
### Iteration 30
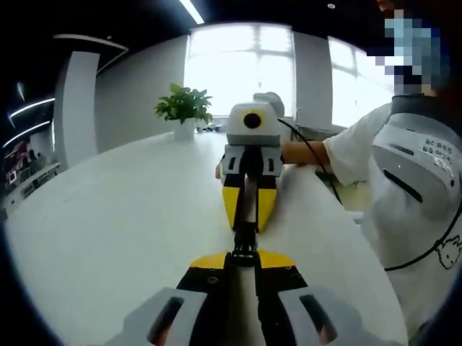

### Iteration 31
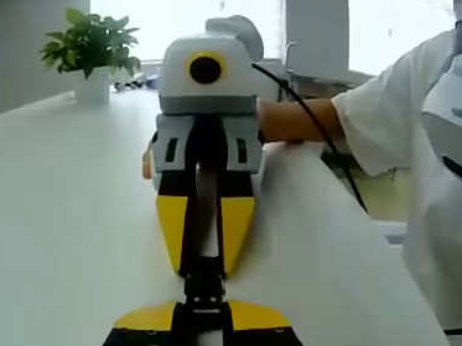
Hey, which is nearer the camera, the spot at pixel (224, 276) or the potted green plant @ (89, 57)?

The spot at pixel (224, 276)

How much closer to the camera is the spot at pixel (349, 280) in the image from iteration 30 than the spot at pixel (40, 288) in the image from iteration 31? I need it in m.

0.033 metres

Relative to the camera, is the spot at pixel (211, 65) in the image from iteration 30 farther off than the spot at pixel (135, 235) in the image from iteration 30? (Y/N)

Y

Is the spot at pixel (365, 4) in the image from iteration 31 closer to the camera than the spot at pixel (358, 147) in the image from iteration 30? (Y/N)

N

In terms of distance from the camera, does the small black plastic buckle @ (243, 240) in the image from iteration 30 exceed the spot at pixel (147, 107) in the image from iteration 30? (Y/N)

N

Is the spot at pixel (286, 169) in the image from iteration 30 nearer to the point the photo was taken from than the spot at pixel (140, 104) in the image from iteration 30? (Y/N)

Y

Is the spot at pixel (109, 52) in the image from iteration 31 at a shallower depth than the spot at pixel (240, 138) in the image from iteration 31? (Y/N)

N

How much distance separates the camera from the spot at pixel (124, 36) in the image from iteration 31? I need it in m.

Roughly 0.794 metres

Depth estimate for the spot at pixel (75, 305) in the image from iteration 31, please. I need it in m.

Roughly 0.120 metres

